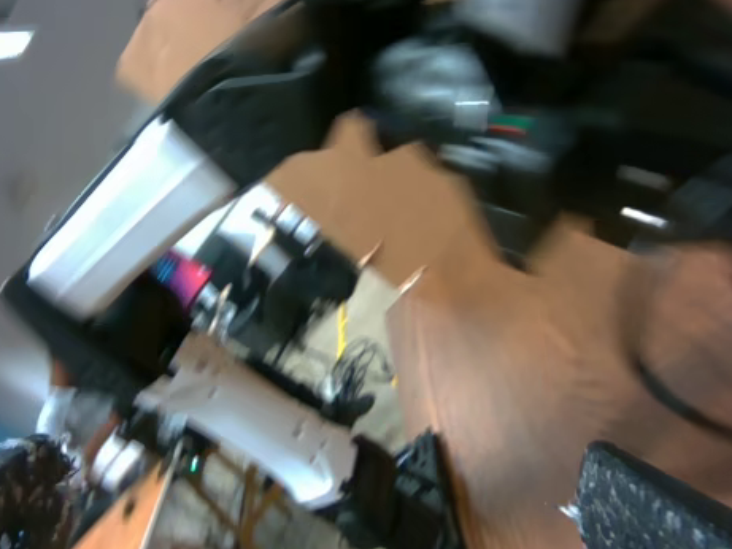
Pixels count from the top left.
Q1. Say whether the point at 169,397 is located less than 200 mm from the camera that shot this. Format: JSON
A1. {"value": false}

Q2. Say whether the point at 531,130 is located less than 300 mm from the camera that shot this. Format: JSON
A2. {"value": true}

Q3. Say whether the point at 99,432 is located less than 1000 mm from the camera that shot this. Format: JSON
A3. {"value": false}

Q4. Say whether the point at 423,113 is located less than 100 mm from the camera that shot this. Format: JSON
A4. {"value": false}

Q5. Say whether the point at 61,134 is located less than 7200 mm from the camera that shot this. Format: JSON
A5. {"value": true}

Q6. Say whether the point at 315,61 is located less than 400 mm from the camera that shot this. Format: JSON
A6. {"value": true}

